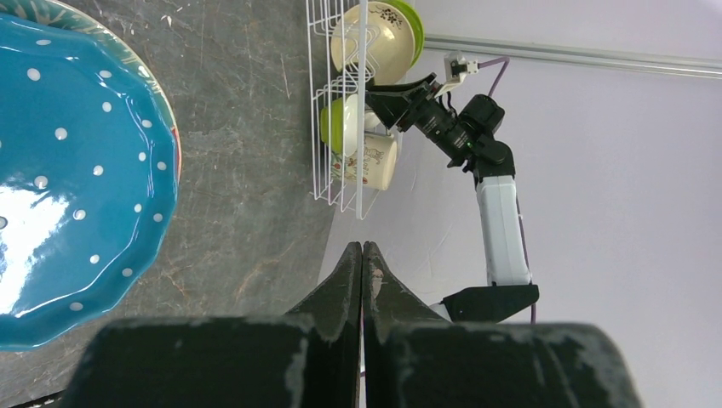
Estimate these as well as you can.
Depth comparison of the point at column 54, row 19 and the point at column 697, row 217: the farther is the point at column 697, row 217.
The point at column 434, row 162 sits 89cm from the camera.
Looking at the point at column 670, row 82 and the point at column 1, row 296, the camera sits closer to the point at column 1, row 296.
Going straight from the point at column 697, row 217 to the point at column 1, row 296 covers 104cm.
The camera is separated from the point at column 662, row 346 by 72cm.
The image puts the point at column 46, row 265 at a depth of 24cm.
